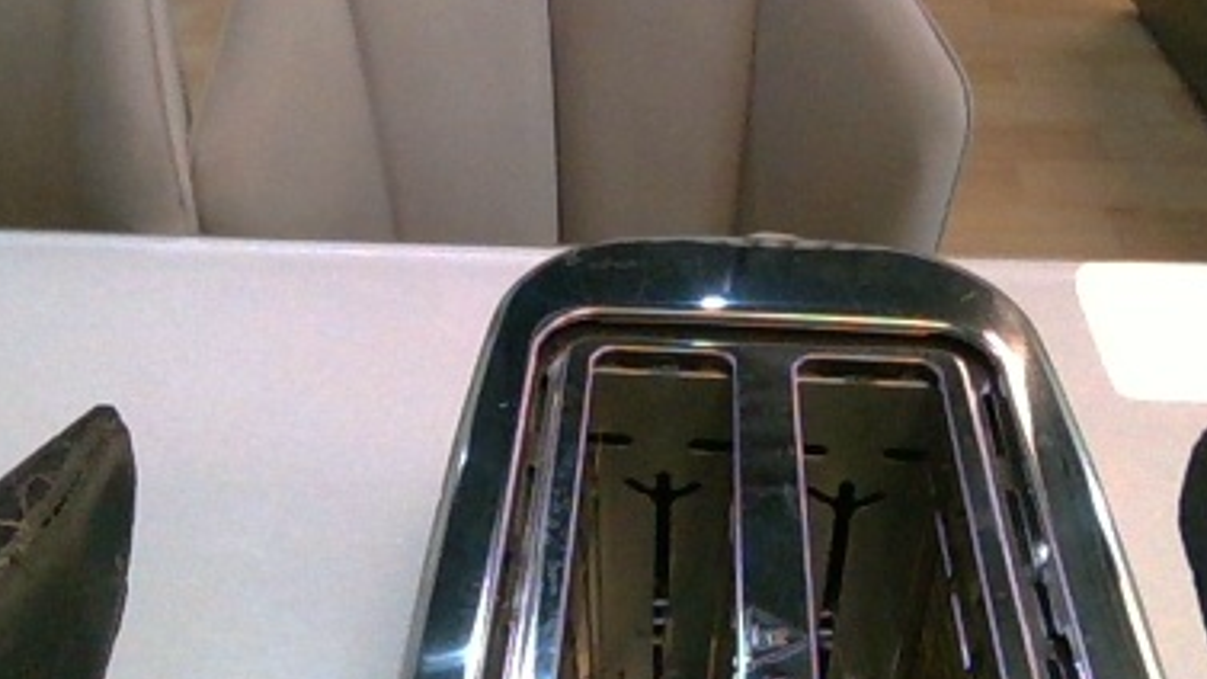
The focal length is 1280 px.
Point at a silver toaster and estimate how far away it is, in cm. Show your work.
Position in the image: (773, 610)
Endpoints: (427, 584), (1131, 584)
Size in the image = 1131 - 427 = 704 px
True size ≈ 15.2 cm
Distance = focal length * true size / size in the image = 1280 * 15.2 / 704 = 27.6 cm
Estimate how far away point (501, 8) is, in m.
0.866
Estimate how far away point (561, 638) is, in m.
0.266
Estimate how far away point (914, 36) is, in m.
0.816
